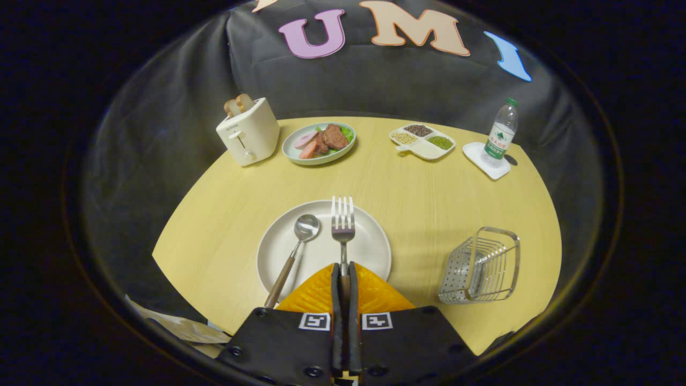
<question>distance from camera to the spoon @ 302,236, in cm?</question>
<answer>It's 28.5 cm away.</answer>
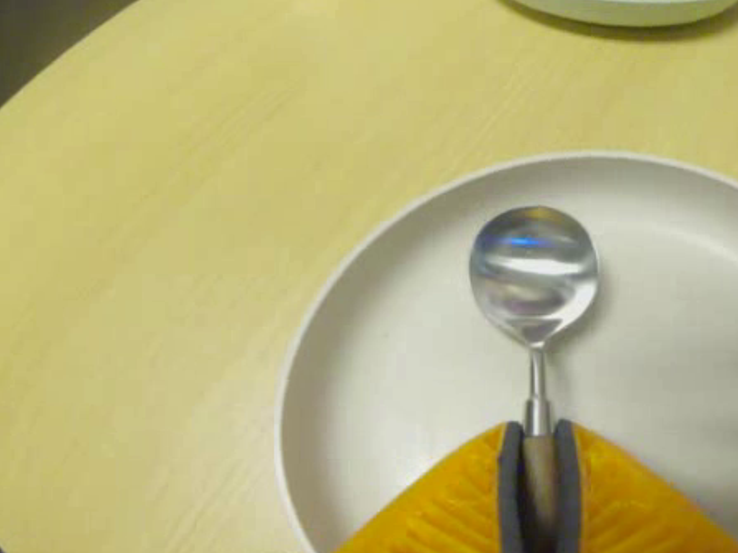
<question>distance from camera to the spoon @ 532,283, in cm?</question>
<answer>It's 17.9 cm away.</answer>
